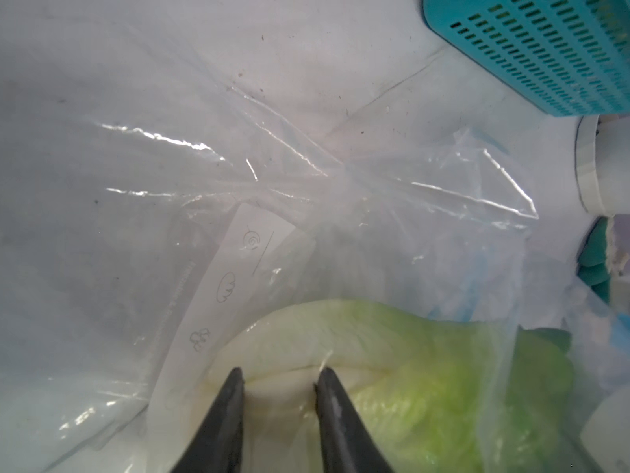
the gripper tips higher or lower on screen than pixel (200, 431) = higher
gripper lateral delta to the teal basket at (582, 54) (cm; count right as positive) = 23.8
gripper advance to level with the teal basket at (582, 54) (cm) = 18.8
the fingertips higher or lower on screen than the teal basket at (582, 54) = lower
